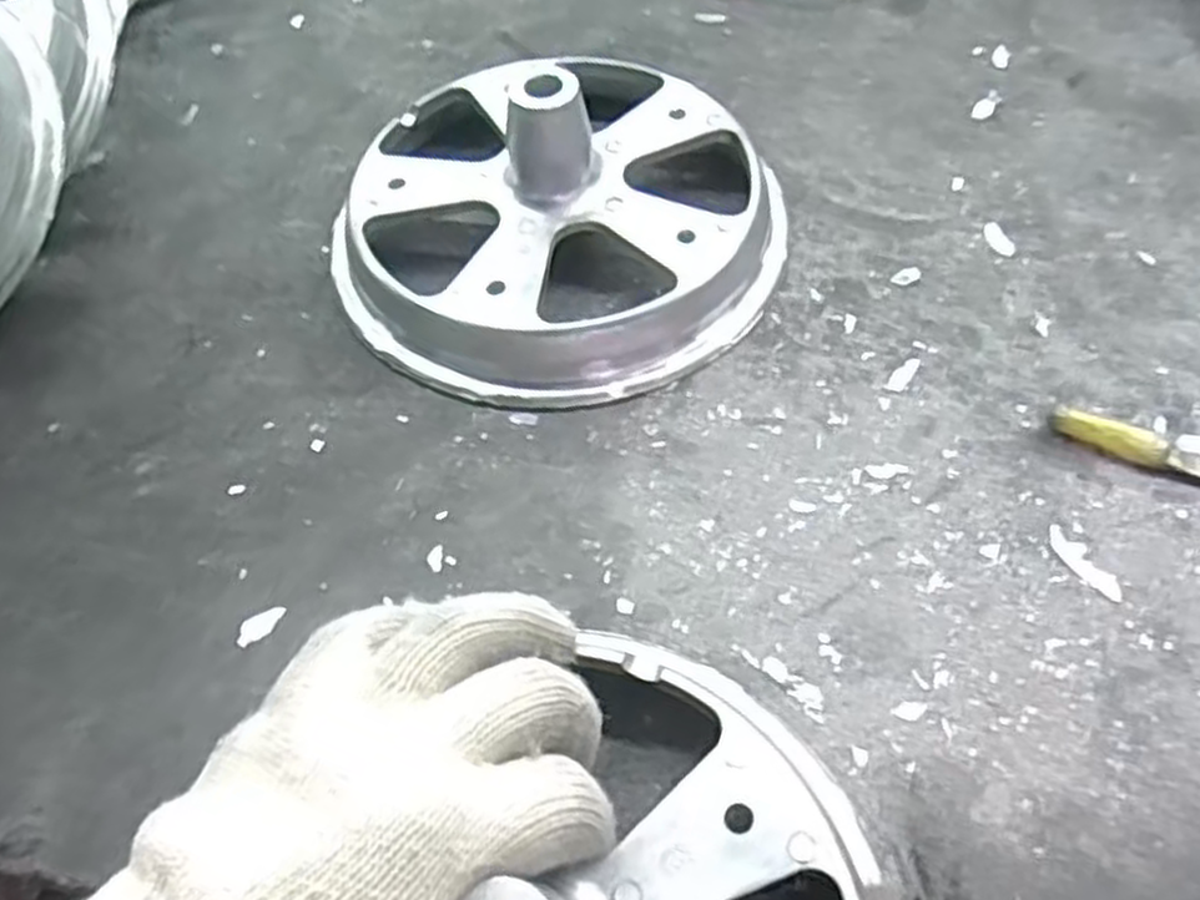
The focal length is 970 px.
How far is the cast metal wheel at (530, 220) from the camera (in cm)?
43.0
